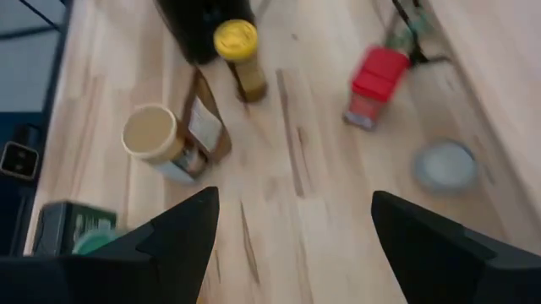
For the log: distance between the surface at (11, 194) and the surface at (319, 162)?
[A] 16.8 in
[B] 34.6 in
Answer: A
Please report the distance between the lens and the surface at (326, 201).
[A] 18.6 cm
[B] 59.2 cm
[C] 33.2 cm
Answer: C
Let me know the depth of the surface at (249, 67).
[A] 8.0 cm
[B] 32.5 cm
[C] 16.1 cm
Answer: B
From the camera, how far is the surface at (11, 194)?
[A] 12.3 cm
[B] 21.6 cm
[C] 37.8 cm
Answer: C
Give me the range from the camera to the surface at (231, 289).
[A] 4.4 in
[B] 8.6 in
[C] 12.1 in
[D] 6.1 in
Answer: C
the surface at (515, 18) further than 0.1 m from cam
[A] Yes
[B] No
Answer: A
